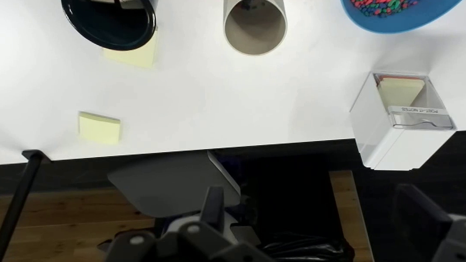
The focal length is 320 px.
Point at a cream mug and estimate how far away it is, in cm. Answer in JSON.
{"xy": [254, 34], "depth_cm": 44.0}
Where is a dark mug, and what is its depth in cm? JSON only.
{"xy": [114, 30], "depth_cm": 41.9}
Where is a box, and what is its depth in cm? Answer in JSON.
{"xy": [407, 149], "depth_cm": 54.9}
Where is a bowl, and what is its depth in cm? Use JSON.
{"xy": [404, 24], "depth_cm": 43.6}
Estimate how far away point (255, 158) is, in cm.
211.5
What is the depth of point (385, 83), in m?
0.57
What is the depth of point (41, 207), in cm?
256.7
